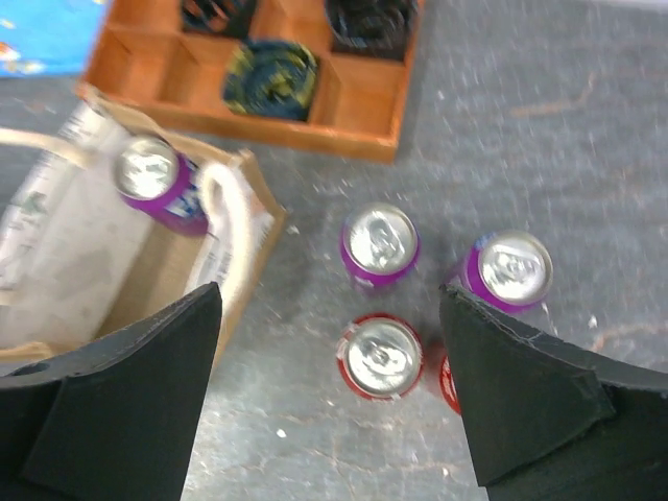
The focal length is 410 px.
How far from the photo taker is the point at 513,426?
0.299 feet

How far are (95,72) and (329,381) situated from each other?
0.414 m

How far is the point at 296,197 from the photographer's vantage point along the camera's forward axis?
0.439 metres

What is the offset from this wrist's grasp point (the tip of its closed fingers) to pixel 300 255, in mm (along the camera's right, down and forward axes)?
(-33, -13, 275)

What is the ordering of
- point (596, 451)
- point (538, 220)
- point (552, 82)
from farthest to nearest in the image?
point (552, 82)
point (538, 220)
point (596, 451)

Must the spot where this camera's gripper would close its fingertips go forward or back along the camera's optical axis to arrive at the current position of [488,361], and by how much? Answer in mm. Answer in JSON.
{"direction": "back", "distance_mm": 45}

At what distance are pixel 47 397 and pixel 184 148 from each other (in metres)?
0.285

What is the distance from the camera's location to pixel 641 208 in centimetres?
41.9

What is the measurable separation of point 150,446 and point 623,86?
56.0 centimetres

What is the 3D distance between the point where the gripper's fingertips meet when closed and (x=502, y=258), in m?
0.199

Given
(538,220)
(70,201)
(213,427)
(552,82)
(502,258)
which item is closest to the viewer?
(502,258)

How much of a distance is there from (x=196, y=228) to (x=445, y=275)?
0.253m

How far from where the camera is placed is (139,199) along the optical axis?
325mm

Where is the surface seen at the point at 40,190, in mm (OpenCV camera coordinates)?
(-214, -45, 294)

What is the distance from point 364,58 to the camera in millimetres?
416

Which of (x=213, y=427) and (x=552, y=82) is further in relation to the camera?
(x=552, y=82)

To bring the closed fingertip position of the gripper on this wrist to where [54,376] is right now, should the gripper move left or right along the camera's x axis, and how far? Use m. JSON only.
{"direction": "left", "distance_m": 0.047}

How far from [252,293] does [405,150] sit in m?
0.224

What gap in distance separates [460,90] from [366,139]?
0.145 meters

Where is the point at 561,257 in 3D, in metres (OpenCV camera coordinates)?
(0.231, 0.006, 0.412)

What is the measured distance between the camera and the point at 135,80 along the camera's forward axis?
476mm

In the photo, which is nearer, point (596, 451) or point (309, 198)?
point (596, 451)

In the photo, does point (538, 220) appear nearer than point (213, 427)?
No

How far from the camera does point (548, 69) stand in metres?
0.459

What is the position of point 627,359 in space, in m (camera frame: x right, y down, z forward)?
(0.283, 0.104, 0.388)

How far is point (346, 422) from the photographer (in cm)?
38.7

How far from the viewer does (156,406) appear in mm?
96
